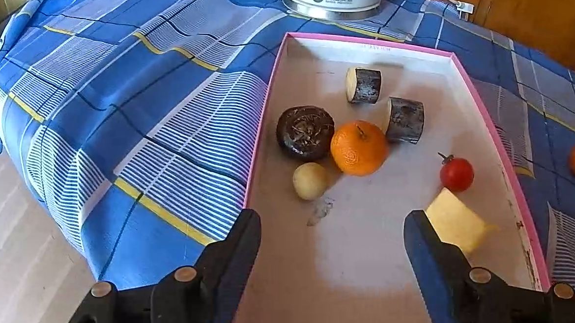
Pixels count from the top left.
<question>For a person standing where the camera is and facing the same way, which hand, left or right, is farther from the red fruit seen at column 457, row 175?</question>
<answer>left</answer>
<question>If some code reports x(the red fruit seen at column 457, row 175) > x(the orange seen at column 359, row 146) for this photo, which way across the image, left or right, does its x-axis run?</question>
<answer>right</answer>
